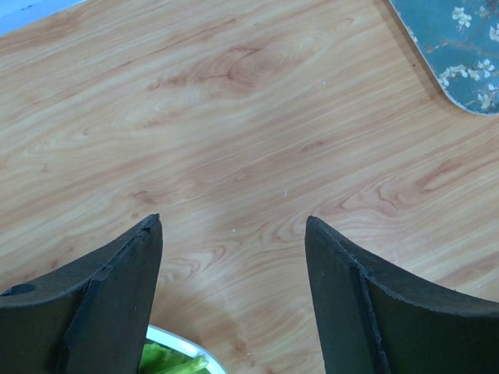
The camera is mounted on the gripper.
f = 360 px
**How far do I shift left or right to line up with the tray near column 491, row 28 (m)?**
0.270m right

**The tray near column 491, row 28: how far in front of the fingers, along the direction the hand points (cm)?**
27.9cm

